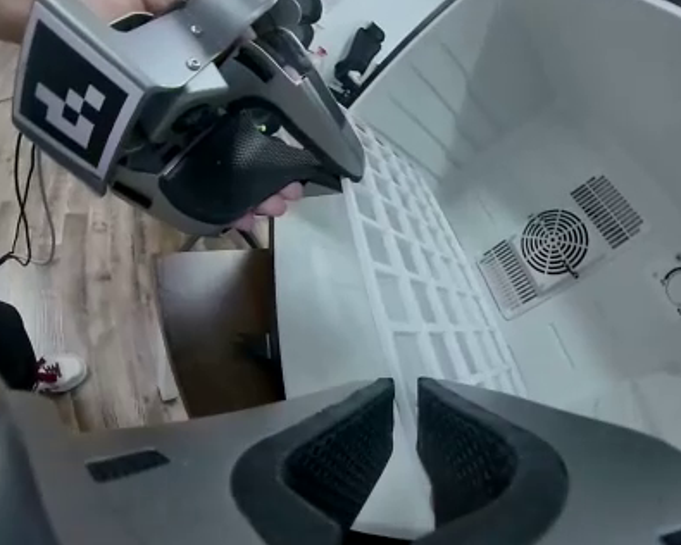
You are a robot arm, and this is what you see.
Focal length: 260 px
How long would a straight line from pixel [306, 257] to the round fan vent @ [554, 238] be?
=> 31.3 cm
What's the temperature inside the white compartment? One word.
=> Unknown
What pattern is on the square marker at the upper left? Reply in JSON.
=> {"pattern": "black and white blocky squares"}
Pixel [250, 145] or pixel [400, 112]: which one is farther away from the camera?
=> Pixel [400, 112]
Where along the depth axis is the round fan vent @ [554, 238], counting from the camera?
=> 22.7 cm
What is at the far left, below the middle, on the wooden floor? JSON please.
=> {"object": "a person's foot in a white shoe with red laces"}
